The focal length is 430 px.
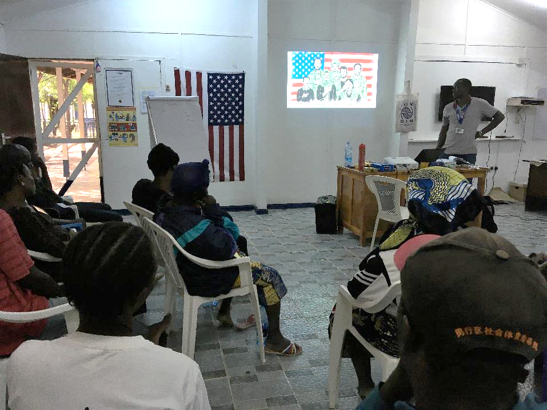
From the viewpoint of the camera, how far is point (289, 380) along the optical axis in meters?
2.21

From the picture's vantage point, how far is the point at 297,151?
6.32 meters

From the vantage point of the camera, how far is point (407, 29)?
6023 mm

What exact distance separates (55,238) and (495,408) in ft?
7.18

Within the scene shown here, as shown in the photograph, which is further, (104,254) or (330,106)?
(330,106)

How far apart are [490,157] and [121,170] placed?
573 centimetres

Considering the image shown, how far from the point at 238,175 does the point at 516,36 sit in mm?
4903

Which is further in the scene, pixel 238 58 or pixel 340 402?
pixel 238 58

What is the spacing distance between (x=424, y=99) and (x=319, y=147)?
179cm

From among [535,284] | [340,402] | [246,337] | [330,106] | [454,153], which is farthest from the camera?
[330,106]

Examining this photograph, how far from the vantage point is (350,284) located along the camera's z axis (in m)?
1.75

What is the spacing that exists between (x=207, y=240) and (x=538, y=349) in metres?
1.74

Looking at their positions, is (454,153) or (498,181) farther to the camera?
(498,181)

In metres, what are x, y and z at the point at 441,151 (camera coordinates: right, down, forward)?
(2.08, -0.67, 5.29)

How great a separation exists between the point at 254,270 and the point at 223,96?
397 cm

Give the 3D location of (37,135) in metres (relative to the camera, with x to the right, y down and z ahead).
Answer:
(-3.06, -0.90, 5.52)

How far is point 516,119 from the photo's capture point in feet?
22.6

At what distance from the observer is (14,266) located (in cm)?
182

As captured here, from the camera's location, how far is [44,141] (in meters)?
5.59

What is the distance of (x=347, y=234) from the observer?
4.98 m

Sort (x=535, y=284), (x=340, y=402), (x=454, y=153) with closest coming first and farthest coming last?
(x=535, y=284)
(x=340, y=402)
(x=454, y=153)

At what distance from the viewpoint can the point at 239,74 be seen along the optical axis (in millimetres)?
5906

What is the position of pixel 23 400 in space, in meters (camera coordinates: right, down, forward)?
(-0.51, 0.40, 0.87)
